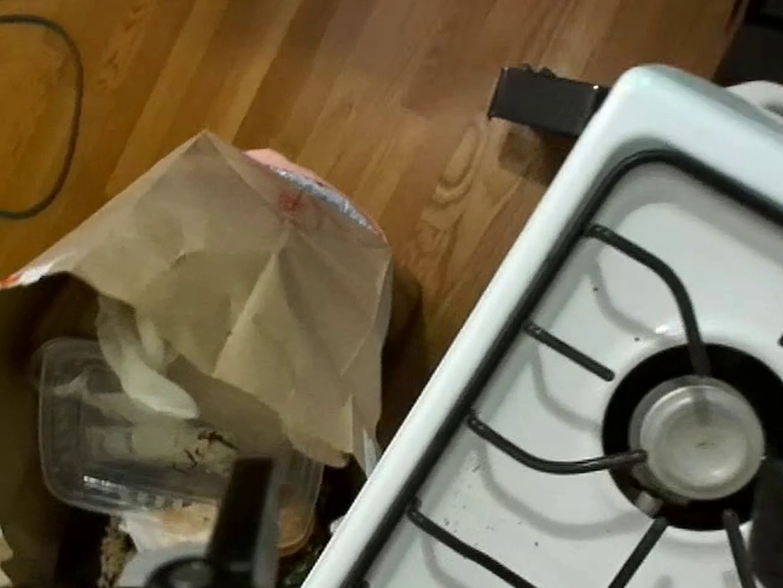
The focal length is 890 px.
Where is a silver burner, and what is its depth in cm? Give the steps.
Pixel: (694, 428)
Endpoints: (633, 443), (762, 433)
Span in the image = sqrt((762 - 633)**2 + (443 - 433)**2) = 129 px
Physical span ~ 6.3 cm
Depth = focal length * physical span / span in the image = 890 * 6.3 / 129 = 43.5 cm
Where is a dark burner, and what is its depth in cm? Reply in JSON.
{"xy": [742, 370], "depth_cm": 46.9}
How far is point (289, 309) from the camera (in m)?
0.670
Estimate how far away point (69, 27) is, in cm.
158.4
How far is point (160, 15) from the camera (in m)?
1.538
